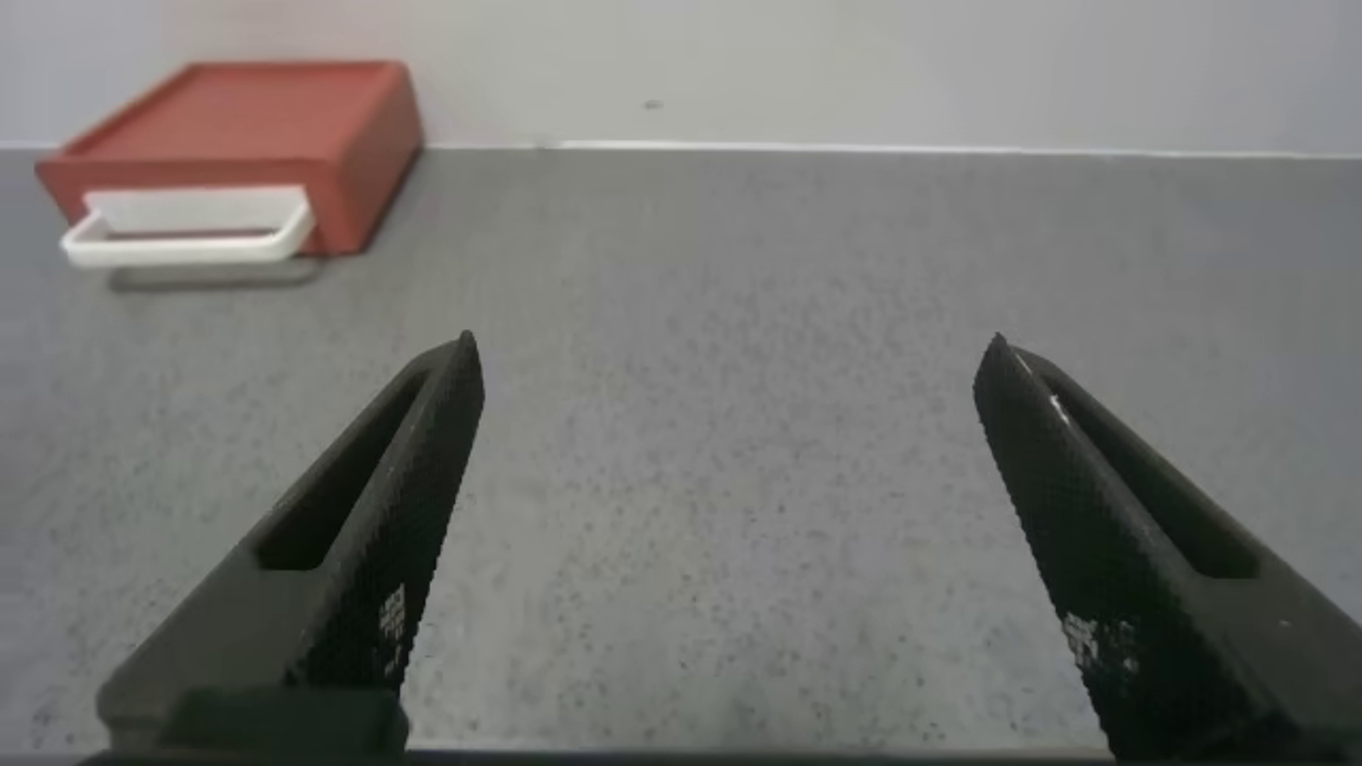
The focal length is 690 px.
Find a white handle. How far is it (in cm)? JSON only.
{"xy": [162, 211], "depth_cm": 47.9}
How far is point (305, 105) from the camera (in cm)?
55.4
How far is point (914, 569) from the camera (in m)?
0.319
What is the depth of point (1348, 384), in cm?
41.8
